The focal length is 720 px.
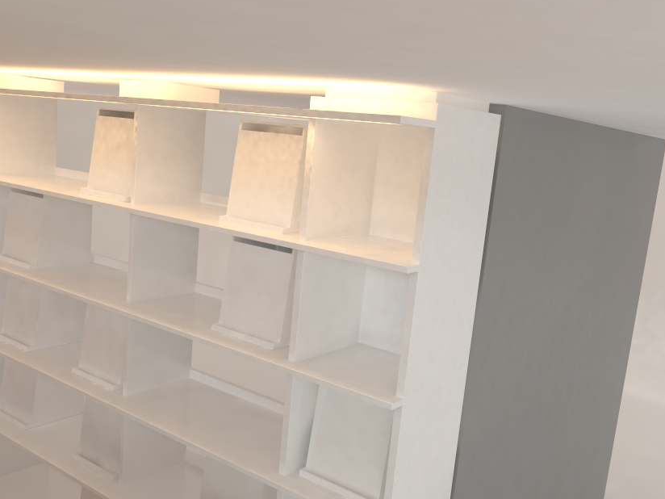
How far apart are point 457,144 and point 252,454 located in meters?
1.06

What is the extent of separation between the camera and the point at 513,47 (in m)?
0.83

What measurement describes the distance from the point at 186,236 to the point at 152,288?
224 mm

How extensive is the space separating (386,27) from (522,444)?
2033mm

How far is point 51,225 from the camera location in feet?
9.04

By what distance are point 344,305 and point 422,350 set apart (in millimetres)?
369

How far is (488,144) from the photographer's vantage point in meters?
1.85

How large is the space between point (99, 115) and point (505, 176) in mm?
1395

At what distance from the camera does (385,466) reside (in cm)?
185

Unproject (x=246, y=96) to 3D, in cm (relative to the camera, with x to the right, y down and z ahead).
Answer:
(-34, -61, 286)

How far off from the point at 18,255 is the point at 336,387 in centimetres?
165

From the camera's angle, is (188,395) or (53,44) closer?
(53,44)

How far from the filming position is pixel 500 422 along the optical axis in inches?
89.4

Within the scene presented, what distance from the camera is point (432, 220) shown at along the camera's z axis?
1676mm

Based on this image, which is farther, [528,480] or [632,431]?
[632,431]

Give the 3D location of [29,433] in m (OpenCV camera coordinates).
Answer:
(-1.20, 0.73, 2.80)

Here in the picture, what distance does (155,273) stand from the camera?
2.43 meters

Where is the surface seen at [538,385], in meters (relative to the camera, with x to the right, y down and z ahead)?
(0.72, 0.48, 2.51)

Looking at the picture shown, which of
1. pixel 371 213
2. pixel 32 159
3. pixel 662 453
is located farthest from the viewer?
pixel 662 453

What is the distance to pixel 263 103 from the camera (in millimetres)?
3535

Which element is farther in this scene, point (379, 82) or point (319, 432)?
point (319, 432)

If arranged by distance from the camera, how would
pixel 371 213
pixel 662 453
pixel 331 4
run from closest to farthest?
pixel 331 4 < pixel 371 213 < pixel 662 453

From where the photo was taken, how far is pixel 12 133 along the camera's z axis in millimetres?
2878
